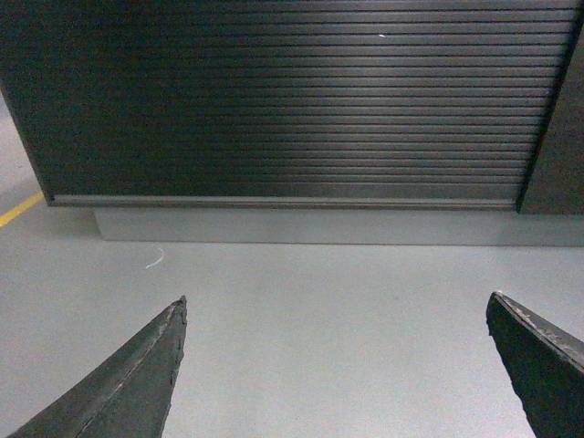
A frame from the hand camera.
* **distant one of the spot at pixel (x=245, y=14), the spot at pixel (x=400, y=167):** the spot at pixel (x=400, y=167)
* **estimated 3D distance, the spot at pixel (x=252, y=401) to the spot at pixel (x=286, y=72):** 710 mm
* **larger camera distance the spot at pixel (x=252, y=401) or the spot at pixel (x=216, y=80):** the spot at pixel (x=216, y=80)
* **the spot at pixel (x=537, y=134) distance from viewpoint:** 886 mm
